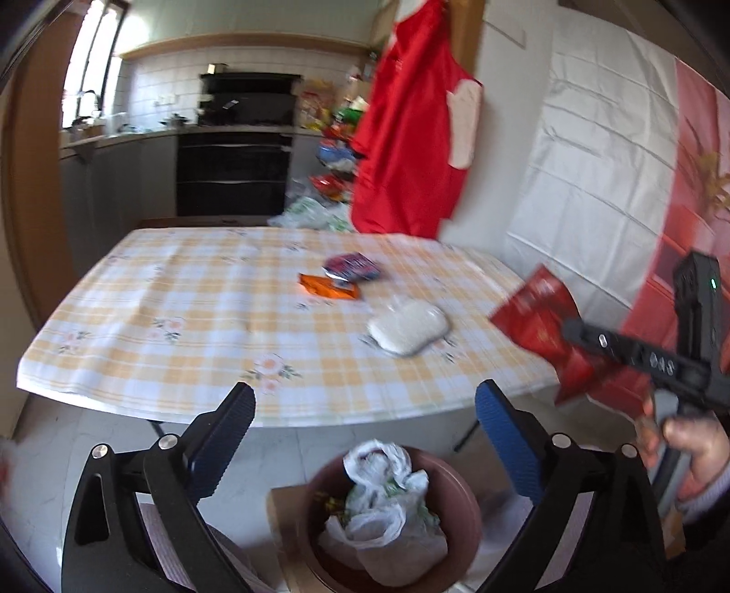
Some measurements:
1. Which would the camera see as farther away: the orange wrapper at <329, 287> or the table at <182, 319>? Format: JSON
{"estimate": "orange wrapper"}
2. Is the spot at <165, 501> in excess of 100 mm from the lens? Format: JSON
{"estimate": false}
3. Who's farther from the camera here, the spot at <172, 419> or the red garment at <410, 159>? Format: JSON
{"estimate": "red garment at <410, 159>"}
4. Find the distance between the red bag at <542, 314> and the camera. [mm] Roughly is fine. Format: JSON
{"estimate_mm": 218}
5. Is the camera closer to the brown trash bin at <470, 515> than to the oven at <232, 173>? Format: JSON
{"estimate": true}
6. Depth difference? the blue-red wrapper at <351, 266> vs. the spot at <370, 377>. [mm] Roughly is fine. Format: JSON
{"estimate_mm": 207}
